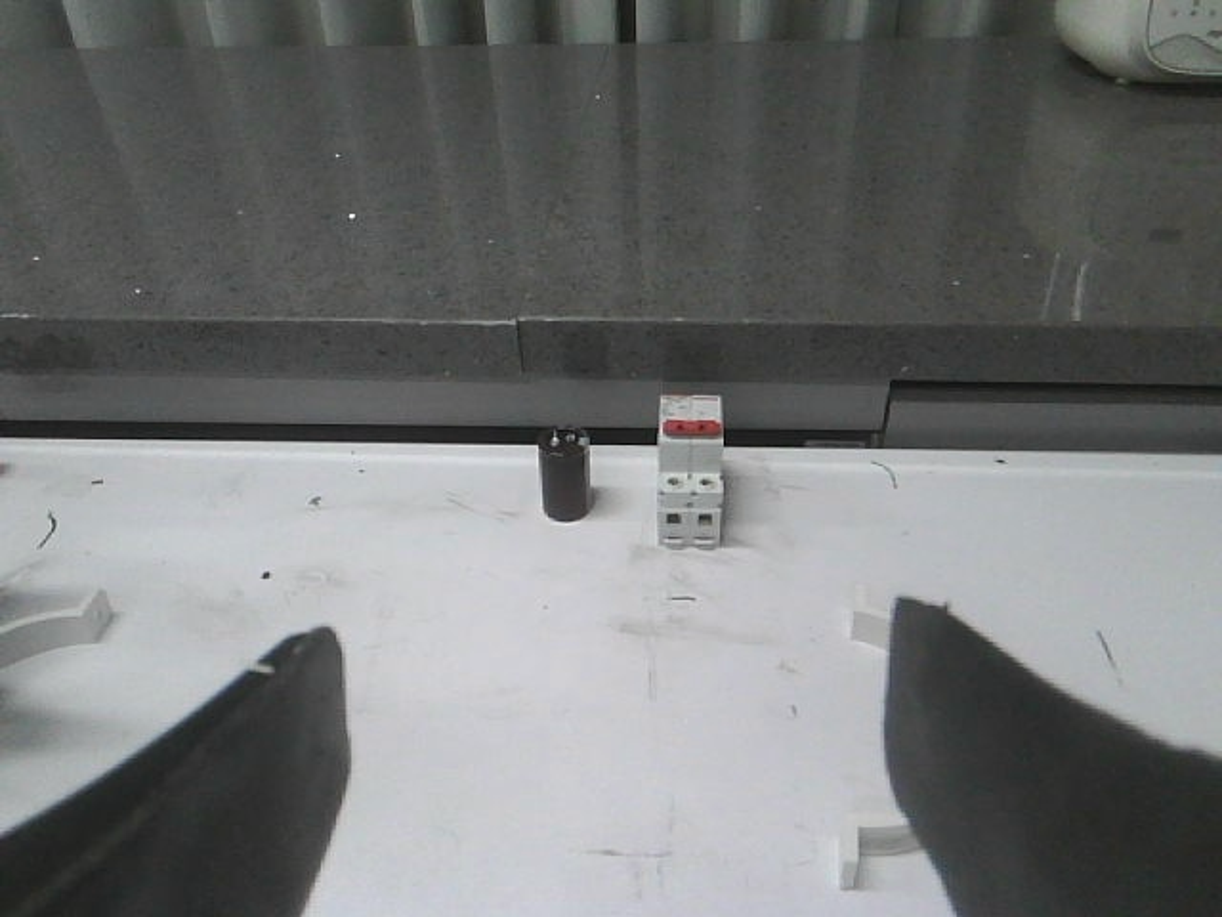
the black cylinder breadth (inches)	1.1
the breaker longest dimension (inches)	3.3
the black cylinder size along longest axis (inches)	2.2
